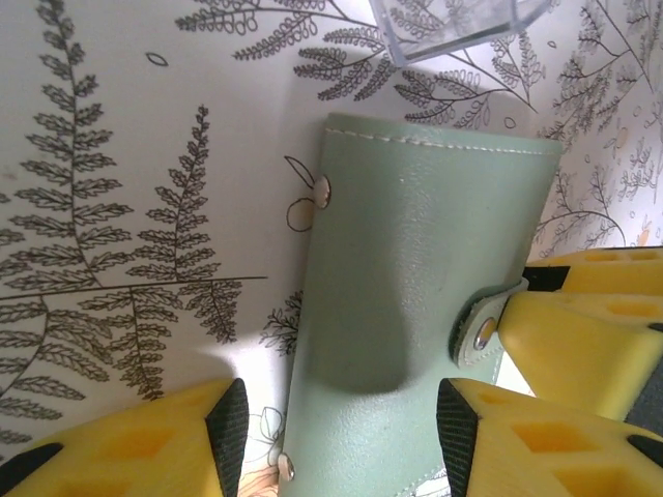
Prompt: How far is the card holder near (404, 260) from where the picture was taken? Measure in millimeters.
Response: Approximately 85 millimeters

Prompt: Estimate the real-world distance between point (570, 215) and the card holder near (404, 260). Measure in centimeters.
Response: Approximately 12.1 centimeters

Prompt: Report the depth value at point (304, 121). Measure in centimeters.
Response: Approximately 8.3 centimeters

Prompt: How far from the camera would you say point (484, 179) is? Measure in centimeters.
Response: Approximately 8.9 centimeters

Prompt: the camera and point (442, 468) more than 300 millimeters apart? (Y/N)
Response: N

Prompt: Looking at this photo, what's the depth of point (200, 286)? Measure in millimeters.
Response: Approximately 81 millimeters

